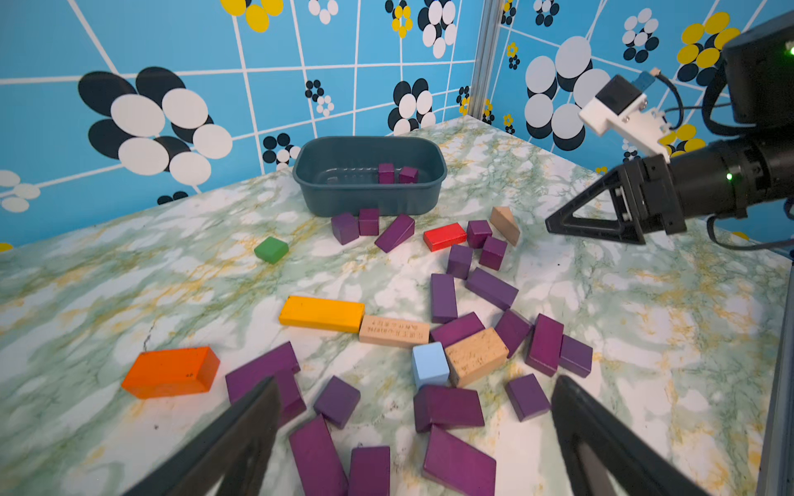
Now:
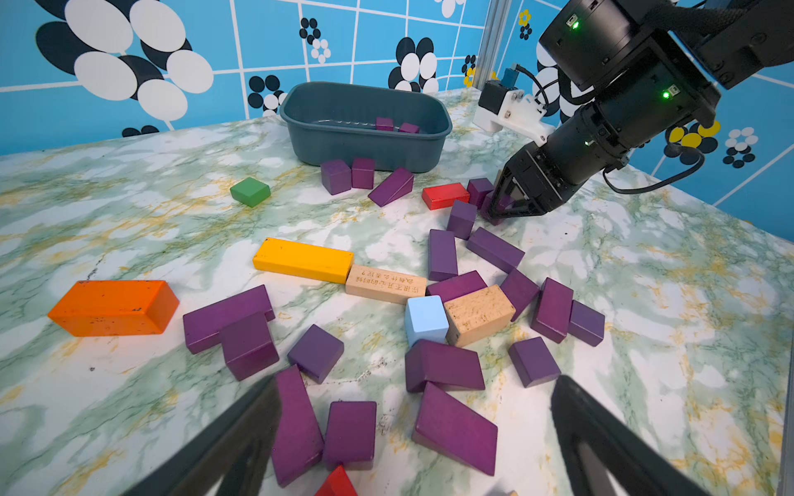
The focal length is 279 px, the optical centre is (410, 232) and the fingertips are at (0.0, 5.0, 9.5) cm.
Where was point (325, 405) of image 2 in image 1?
[347, 450]
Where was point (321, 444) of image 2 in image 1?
[346, 484]
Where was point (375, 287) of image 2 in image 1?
[384, 335]
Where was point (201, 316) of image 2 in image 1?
[240, 375]
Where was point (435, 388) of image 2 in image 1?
[439, 430]
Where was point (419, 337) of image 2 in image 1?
[423, 383]
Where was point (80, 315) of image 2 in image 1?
[146, 383]
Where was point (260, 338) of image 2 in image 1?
[290, 395]
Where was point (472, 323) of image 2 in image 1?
[470, 366]
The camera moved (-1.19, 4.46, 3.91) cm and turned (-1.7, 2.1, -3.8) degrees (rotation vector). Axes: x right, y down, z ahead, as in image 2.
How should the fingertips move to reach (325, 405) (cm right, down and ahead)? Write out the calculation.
In image 1: (347, 450)
Lens distortion: small, but non-square pixels can throw off triangulation
Estimated depth: about 20.2 cm
Right of the camera: about -6.2 cm
Down from the camera: about 11.8 cm
Offset = (right, down, depth) - fingertips = (-6.2, 11.8, 20.2) - (0.0, 5.0, 9.5) = (-6.2, 6.8, 10.7) cm
Between the fingers? no
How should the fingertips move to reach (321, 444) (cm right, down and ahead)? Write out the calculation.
In image 1: (346, 484)
Lens distortion: small, but non-square pixels can throw off triangulation
Estimated depth: about 17.5 cm
Right of the camera: about -5.6 cm
Down from the camera: about 12.5 cm
Offset = (right, down, depth) - fingertips = (-5.6, 12.5, 17.5) - (0.0, 5.0, 9.5) = (-5.6, 7.5, 8.0) cm
Between the fingers? no
